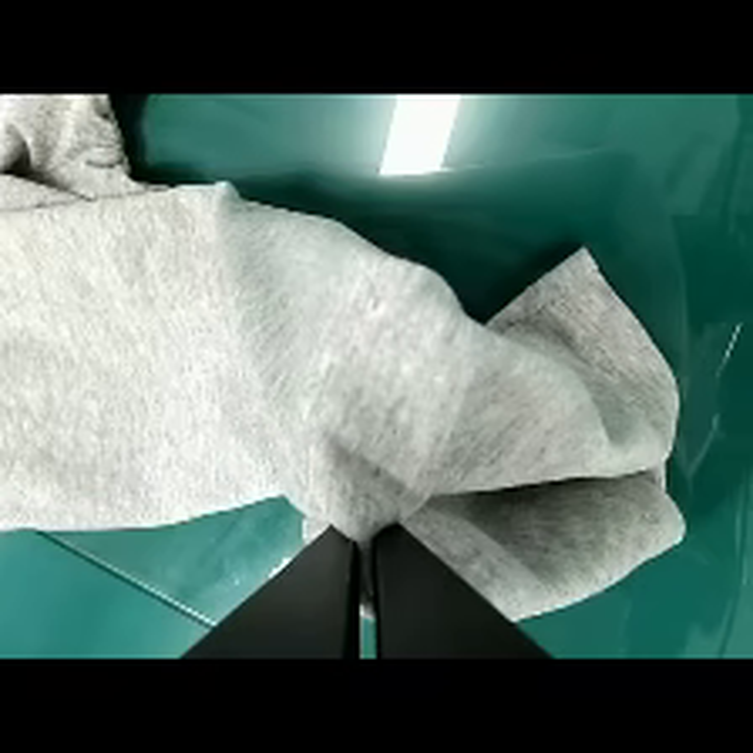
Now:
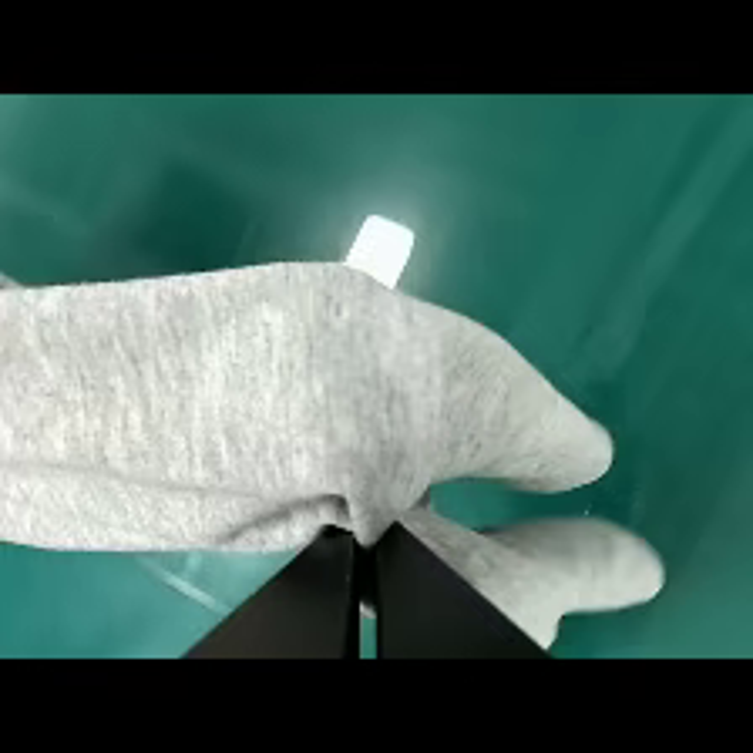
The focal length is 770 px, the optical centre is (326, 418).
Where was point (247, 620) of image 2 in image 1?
on the gripper
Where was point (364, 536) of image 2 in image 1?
moved
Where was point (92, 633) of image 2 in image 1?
[40, 610]
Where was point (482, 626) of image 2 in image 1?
on the gripper
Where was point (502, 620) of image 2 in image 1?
on the gripper
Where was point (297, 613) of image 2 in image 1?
on the gripper
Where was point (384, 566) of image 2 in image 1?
on the gripper
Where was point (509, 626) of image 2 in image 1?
on the gripper
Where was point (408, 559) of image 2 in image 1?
on the gripper
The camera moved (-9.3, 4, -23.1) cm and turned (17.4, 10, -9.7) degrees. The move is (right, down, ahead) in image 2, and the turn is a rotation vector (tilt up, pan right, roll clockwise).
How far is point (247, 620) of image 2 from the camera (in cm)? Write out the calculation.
Match in image 1: it moves with the camera, so can't triangulate
Estimated depth ≈ 11.5 cm
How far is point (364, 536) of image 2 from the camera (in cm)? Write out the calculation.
Match in image 1: it moved, so can't triangulate
Estimated depth ≈ 14.2 cm
